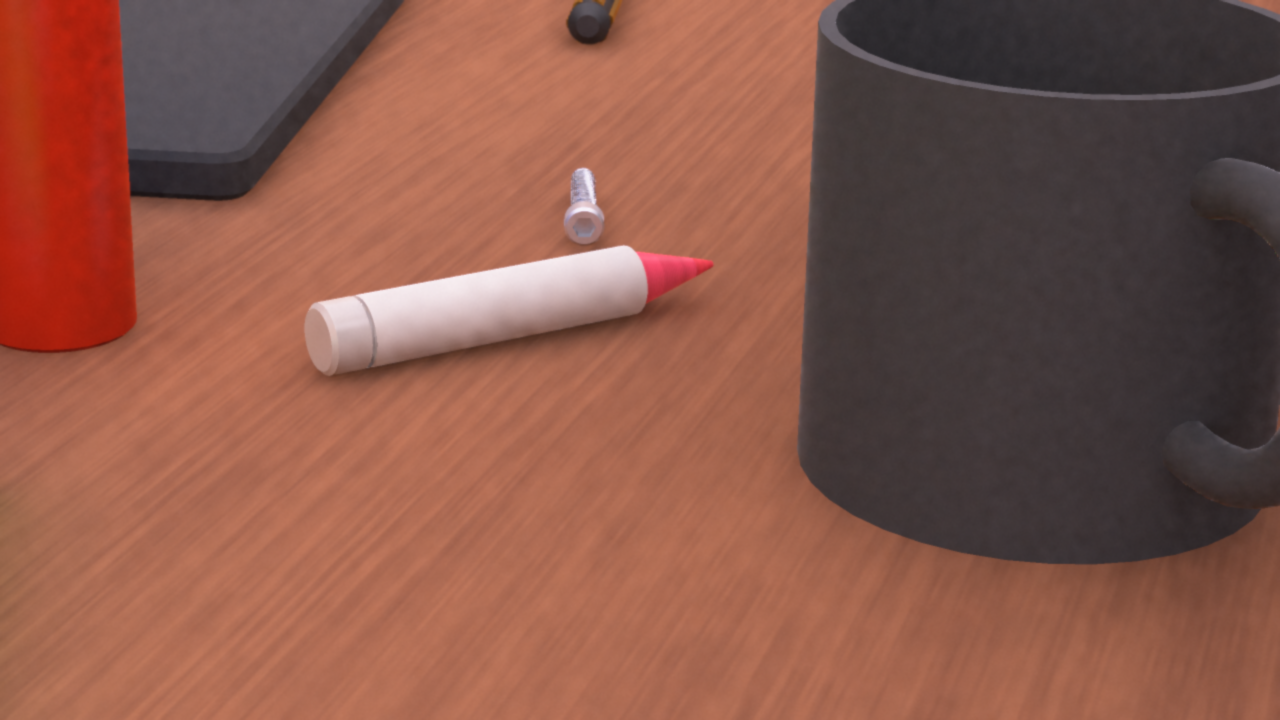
Please tell me the depth of the marker as seen from the camera. Reply in plain English. Roughly 20.1 inches from the viewpoint.
Determine the physical width of the marker. Reply in plain English. Roughly 0.6 inches.
Find the distance between the marker @ <489, 307> and the bolt @ <583, 210>. Reply in plain English. About 2.8 inches, straight-line.
The bolt is how far from the camera? Reply in plain English. Approximately 22.6 inches.
